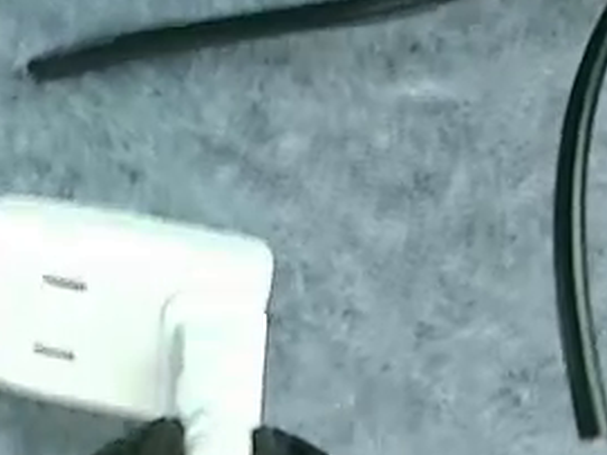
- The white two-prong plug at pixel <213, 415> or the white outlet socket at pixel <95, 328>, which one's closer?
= white two-prong plug
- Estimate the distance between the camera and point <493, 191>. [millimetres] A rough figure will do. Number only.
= 182
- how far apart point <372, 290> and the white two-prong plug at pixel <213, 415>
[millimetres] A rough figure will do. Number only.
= 64
